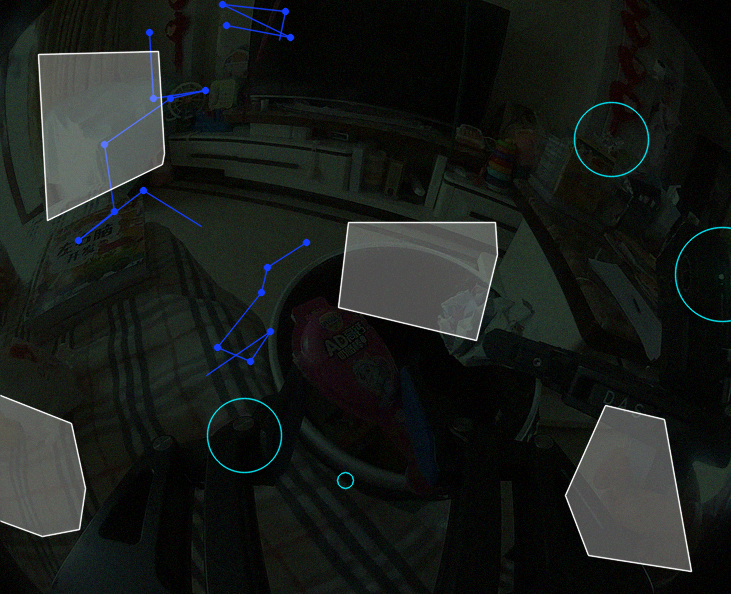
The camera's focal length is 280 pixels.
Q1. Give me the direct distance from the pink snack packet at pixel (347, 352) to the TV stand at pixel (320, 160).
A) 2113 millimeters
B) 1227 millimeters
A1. B)

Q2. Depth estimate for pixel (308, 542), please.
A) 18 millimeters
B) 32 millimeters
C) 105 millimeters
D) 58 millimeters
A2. C)

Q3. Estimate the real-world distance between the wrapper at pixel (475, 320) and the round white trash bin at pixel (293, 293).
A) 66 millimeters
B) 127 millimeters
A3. B)

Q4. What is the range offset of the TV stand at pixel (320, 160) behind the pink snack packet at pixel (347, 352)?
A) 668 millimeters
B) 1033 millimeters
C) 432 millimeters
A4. B)

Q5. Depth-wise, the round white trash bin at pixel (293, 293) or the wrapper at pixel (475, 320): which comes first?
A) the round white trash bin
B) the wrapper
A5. B)

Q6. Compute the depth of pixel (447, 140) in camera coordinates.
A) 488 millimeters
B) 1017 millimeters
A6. B)

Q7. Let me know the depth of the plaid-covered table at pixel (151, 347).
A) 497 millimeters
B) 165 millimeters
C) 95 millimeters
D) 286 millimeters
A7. B)

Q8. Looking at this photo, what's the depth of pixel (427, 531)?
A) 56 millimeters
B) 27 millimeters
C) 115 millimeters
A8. C)

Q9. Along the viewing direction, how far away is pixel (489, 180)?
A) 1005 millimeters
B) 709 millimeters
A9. A)

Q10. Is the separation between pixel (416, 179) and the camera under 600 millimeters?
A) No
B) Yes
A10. A)

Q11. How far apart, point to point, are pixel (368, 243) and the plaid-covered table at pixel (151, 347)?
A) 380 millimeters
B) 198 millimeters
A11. B)

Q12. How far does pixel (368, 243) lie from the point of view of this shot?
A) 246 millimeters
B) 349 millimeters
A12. A)

